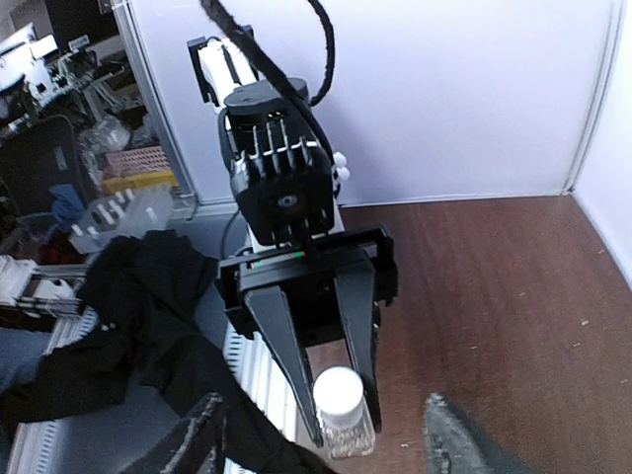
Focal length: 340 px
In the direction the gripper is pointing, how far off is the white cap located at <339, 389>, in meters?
0.007 m.
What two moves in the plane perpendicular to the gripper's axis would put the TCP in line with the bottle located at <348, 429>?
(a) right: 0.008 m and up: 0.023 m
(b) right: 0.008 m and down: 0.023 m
(b)
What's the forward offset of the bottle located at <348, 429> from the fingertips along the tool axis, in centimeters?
0.9 cm.
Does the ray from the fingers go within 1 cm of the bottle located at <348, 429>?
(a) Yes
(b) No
(b)
